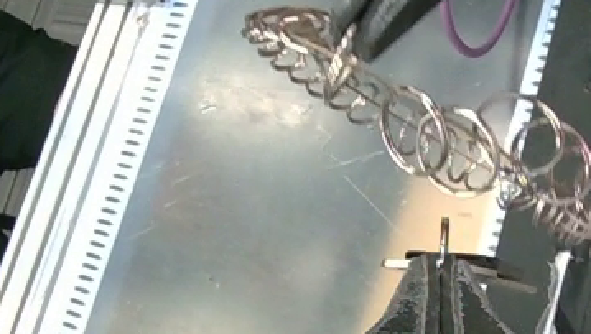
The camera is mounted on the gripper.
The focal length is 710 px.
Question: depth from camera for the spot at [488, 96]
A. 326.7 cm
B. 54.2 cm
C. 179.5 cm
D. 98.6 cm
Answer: B

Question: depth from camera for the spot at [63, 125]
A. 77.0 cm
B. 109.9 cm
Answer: A

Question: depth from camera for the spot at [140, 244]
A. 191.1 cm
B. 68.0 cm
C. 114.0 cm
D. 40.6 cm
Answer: B

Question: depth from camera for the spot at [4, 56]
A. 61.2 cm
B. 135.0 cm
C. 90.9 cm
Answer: C

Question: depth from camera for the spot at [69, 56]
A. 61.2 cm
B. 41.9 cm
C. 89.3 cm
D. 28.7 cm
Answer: C

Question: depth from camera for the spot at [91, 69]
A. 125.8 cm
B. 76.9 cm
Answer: B

